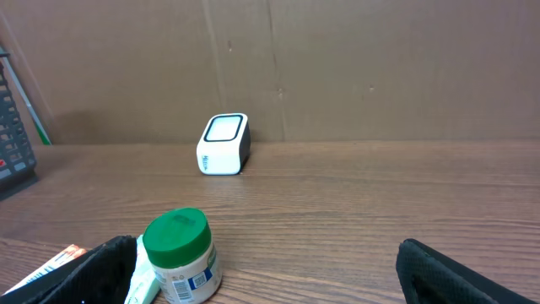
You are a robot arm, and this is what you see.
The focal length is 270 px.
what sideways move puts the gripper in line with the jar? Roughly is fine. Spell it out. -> Three inches to the left
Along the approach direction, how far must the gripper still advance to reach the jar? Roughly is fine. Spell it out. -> Five inches
